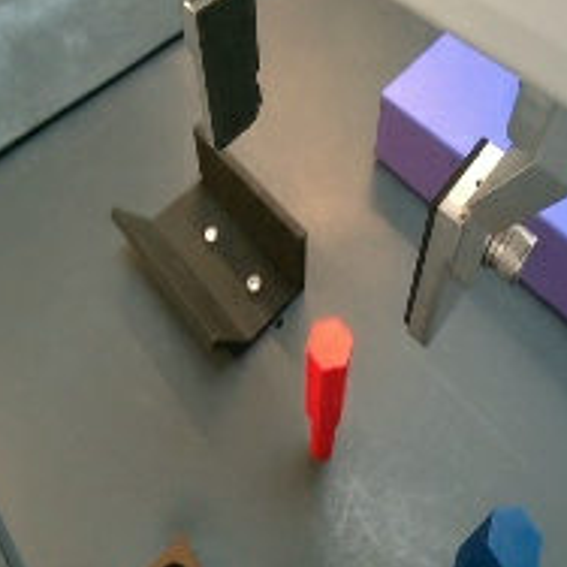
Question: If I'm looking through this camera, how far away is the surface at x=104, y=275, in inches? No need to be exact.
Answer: 15 inches

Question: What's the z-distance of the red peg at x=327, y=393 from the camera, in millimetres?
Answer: 236 millimetres

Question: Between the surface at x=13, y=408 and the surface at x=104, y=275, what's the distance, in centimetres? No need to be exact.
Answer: 10 centimetres

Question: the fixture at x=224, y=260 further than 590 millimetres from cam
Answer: No

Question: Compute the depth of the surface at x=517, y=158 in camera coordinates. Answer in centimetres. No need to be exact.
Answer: 10 centimetres

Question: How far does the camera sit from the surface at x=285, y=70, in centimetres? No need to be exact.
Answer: 48 centimetres

